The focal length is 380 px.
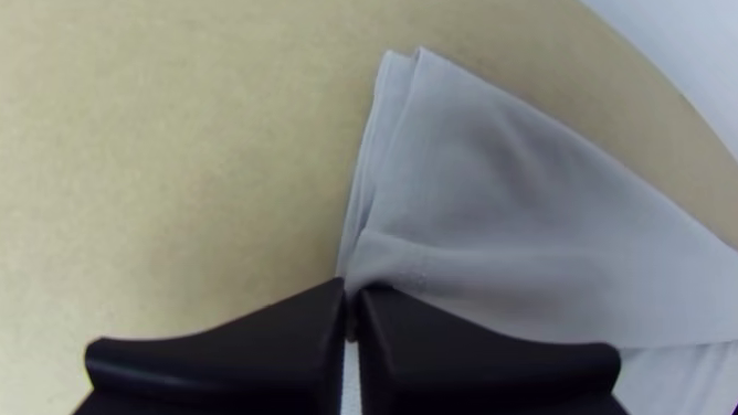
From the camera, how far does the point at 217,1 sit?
145 mm

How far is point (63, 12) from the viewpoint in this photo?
0.392 ft

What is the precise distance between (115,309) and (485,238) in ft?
0.48

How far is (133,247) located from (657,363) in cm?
28.6

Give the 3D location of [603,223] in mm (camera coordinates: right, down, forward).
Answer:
(129, 10, 181)

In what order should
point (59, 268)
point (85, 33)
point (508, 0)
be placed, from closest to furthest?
point (59, 268) → point (85, 33) → point (508, 0)

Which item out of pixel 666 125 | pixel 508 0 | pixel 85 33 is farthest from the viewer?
pixel 666 125

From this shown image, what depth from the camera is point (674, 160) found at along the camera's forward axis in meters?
0.24

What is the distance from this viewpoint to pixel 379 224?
0.14 metres

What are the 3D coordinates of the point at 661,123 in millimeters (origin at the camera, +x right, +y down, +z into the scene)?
(247, -66, 246)

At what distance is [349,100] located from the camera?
0.15 meters

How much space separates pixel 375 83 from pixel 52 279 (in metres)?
0.15

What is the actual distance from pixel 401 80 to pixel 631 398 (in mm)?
222

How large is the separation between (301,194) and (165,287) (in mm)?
59

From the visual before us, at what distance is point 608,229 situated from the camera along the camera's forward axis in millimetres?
182

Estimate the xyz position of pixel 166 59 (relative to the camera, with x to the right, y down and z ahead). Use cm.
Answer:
(-8.3, -6.0, 13.2)

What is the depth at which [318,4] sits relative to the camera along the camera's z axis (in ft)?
0.53

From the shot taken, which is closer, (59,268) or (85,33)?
(59,268)

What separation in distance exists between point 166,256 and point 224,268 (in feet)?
0.07

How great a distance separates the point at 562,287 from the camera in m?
0.16

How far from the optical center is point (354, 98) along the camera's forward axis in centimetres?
15.4

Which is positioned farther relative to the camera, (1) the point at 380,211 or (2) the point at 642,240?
(2) the point at 642,240

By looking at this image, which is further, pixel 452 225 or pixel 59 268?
pixel 452 225
